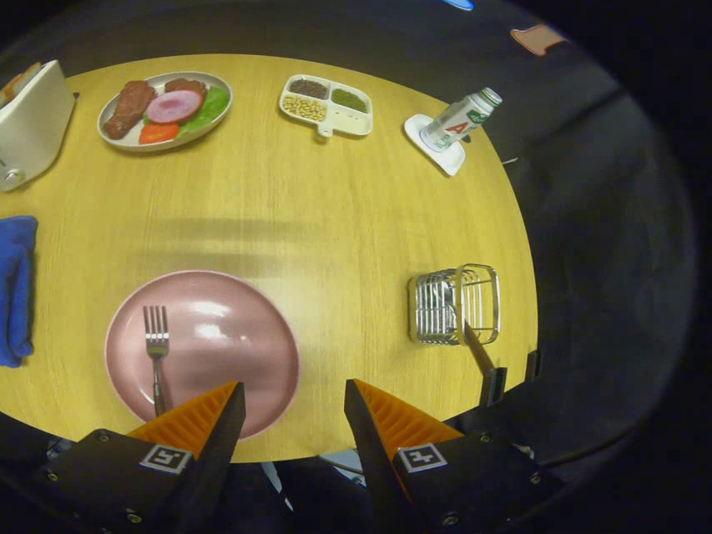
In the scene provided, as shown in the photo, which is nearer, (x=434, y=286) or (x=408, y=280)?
(x=434, y=286)

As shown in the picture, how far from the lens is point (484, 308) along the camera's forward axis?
0.46 m

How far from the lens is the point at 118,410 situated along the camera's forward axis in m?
0.18

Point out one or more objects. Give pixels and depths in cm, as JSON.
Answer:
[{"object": "pink plate", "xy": [226, 345], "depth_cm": 25.7}]

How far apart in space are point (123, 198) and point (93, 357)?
23.1 centimetres

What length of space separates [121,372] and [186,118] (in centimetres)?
38.6

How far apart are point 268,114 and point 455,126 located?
336 millimetres

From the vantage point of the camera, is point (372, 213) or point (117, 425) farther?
point (372, 213)

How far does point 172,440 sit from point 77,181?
40.1 centimetres

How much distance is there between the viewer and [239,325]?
0.27m

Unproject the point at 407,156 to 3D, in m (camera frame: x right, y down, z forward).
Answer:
(0.105, -0.234, 0.468)

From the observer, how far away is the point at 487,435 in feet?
0.25

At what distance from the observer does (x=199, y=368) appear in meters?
0.24

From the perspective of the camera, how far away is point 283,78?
0.41 m

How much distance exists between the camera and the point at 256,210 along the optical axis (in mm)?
316

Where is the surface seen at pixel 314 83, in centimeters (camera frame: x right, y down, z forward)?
(-5.5, -41.1, 41.2)

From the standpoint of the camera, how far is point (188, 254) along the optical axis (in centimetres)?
26.7

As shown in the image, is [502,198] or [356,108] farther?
[502,198]
